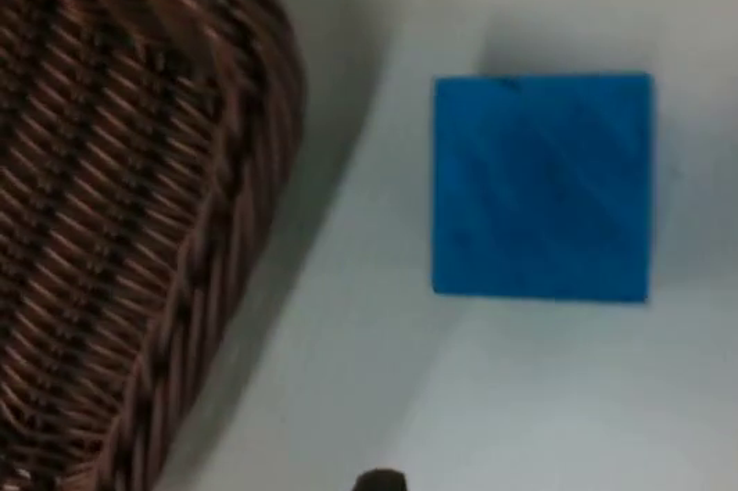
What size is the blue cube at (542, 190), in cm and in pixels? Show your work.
Physical size ≈ 4.8 cm
Endpoints: (541, 297), (545, 77)
Apparent size = √((545 - 541)² + (297 - 77)²) = 220 px
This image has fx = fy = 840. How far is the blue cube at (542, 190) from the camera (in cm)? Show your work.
Distance = focal length × physical size / apparent size = 840 × 4.8 / 220 = 18.3 cm
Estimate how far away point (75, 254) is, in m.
0.254
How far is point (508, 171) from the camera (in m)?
0.188
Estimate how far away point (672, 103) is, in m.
0.224
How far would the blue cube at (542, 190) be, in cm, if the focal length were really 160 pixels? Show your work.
Distance = focal length × physical size / apparent size = 160 × 4.8 / 220 = 3.5 cm
